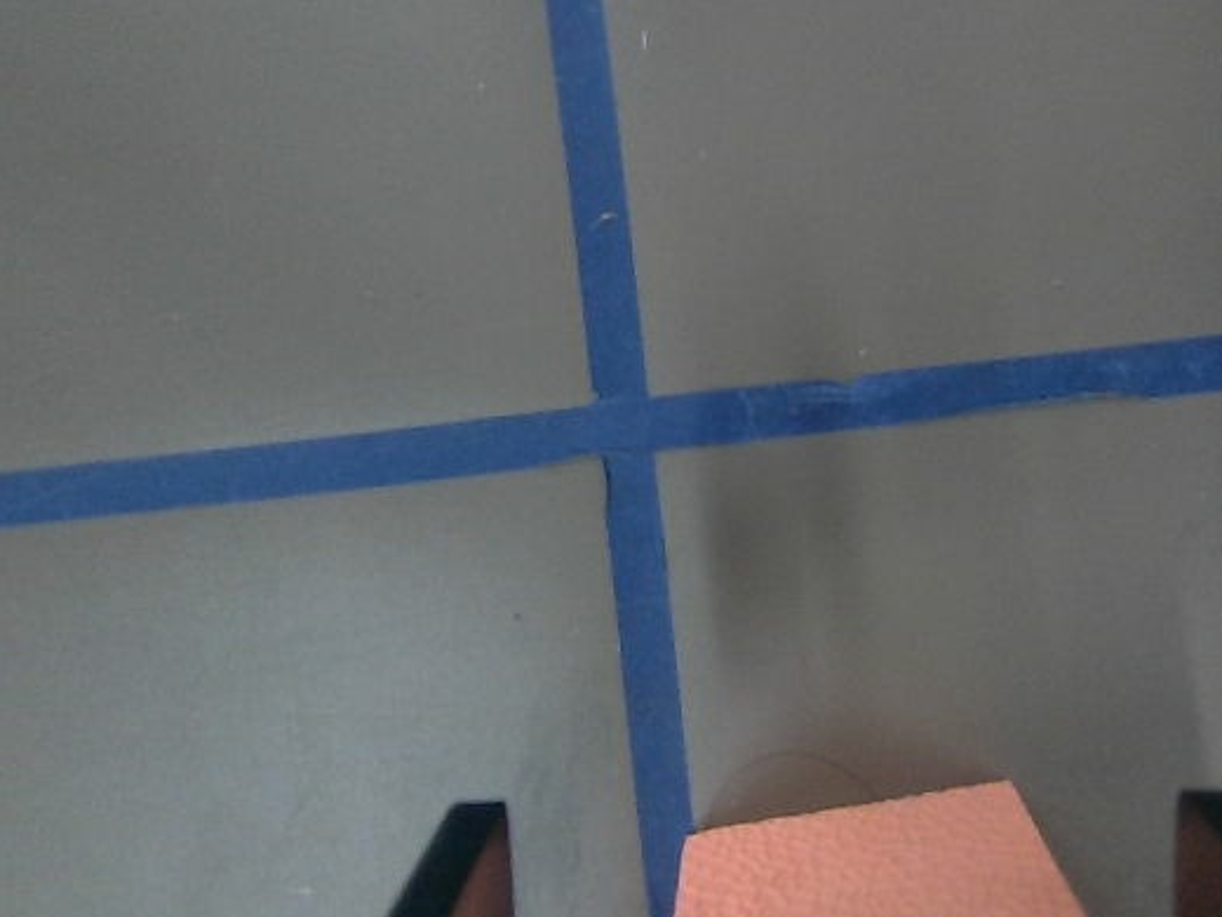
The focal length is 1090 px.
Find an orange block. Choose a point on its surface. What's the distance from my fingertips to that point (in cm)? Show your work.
Where the fingertips would meet: at (836, 822), depth ≈ 16.0 cm
Orange block: at (934, 889), depth ≈ 16.2 cm
Forward = object depth - fingertip depth = 16.2 - 16.0 = 0.2 cm
Right of the fingertips ≈ 1.5 cm
Down from the fingertips ≈ 1.0 cm
Straight-line distance = √(forward² + right² + down²) = √(0.2² + 1.5² + 1.0²) = 1.8 cm
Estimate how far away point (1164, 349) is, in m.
0.19
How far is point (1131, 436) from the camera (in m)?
0.19
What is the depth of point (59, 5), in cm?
19.4
